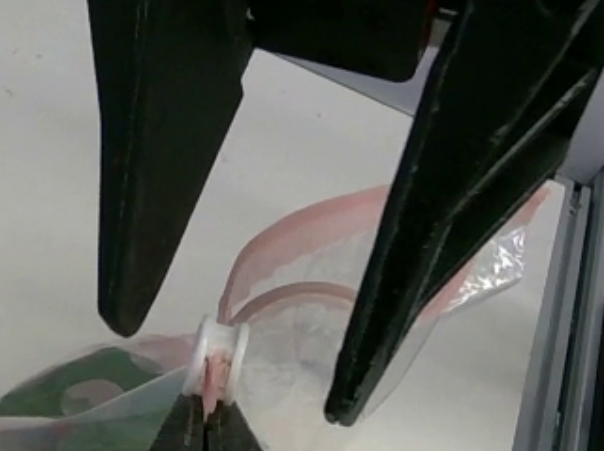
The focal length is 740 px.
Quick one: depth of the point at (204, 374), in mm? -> around 131 millimeters
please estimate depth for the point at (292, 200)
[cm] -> around 62.9 centimeters
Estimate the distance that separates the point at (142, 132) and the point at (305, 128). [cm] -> around 57.7 centimeters
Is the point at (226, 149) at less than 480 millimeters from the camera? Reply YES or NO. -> NO
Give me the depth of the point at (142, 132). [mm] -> around 133 millimeters
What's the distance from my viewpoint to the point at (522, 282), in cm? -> around 64.5 centimeters
